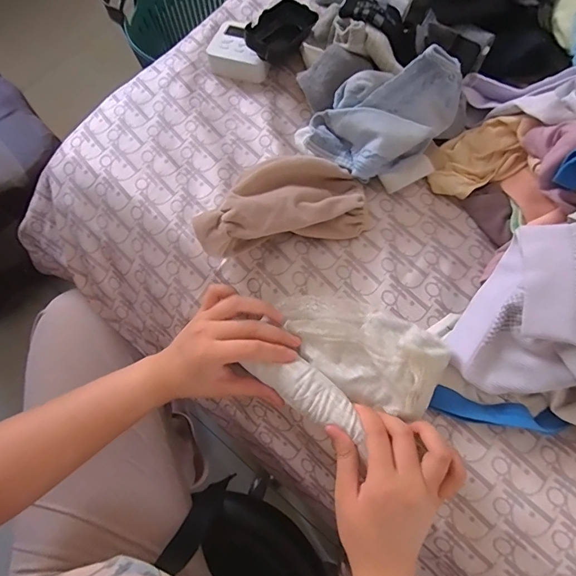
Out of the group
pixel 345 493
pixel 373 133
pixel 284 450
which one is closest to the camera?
pixel 345 493

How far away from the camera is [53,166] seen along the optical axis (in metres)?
0.465

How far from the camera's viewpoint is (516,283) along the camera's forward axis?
1.107 feet

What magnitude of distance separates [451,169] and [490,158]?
46mm

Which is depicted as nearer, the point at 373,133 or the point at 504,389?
the point at 504,389

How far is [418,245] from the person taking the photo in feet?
1.378

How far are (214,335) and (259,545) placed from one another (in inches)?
13.90

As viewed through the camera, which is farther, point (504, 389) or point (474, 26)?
point (474, 26)

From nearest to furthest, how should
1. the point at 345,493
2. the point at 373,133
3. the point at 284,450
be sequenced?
the point at 345,493 → the point at 373,133 → the point at 284,450

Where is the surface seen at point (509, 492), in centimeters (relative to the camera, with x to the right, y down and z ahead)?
(19.6, 18.1, 35.0)

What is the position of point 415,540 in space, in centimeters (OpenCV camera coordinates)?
(10.7, 21.2, 33.3)

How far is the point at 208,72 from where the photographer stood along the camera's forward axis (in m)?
0.497

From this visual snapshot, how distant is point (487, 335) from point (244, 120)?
35.3cm

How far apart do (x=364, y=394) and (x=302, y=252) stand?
0.155 meters

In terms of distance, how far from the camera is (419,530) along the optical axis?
33.2 cm

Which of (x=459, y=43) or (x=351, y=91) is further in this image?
(x=459, y=43)

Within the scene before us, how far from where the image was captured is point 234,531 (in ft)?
1.781

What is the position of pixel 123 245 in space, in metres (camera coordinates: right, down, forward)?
(-0.184, -0.048, 0.442)

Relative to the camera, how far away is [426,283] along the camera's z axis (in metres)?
0.406

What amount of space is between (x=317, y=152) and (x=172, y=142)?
0.170 m

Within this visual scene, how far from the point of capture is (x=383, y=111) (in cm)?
39.5

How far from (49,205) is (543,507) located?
61.1 cm

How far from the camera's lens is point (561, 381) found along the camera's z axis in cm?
32.0
